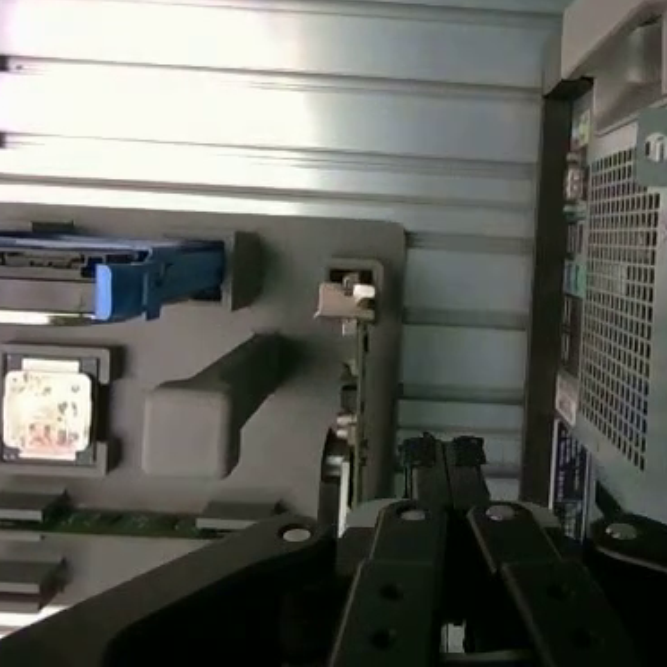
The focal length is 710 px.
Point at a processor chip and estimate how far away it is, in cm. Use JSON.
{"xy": [49, 406], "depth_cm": 34.7}
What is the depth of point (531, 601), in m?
0.082
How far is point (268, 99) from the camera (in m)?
0.367
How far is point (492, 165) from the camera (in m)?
0.370
